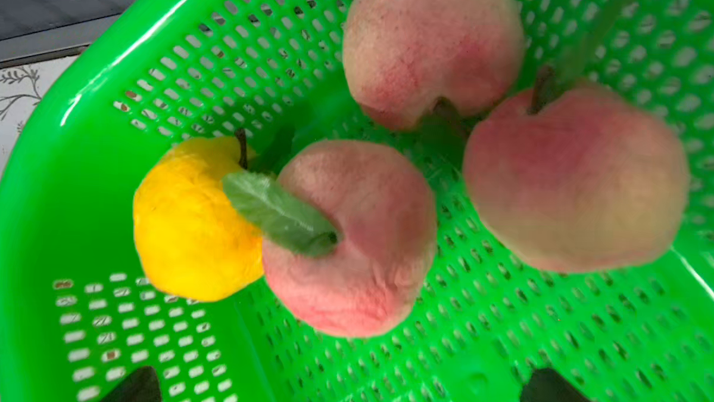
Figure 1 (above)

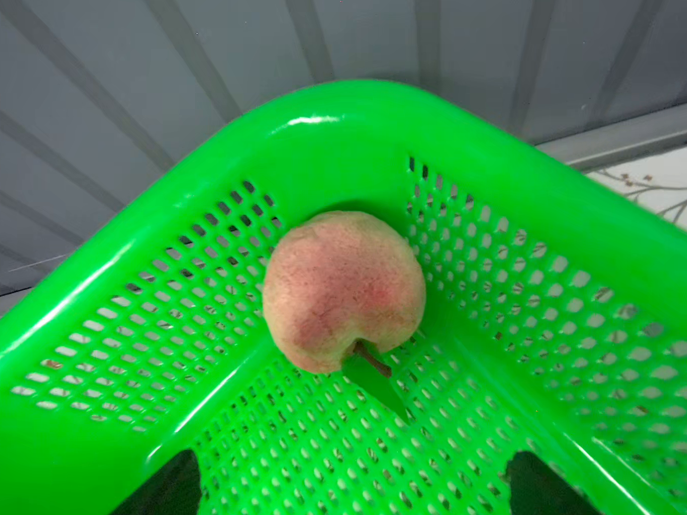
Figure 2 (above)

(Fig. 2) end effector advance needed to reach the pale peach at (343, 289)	5.1 centimeters.
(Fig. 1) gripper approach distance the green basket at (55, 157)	8.0 centimeters.
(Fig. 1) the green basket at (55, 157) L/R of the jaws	Left.
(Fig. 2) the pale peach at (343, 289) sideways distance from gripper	Left: 0.7 centimeters.
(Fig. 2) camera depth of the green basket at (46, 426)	14.7 centimeters.
